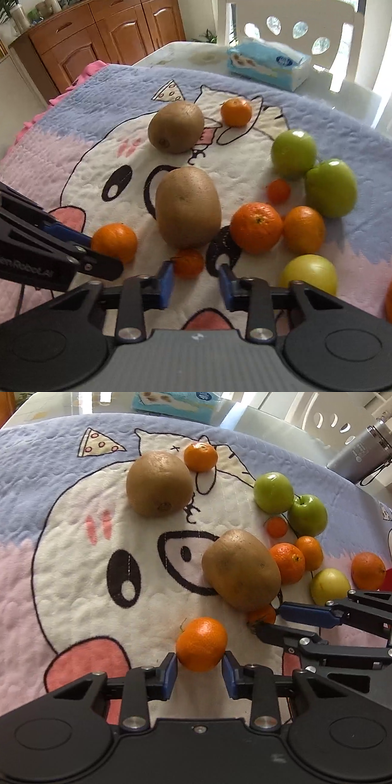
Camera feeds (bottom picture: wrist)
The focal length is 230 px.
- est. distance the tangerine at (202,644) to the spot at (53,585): 5 inches
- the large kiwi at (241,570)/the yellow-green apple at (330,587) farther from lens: the yellow-green apple
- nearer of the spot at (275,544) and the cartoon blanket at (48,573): the cartoon blanket at (48,573)
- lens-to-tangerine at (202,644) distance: 5 inches
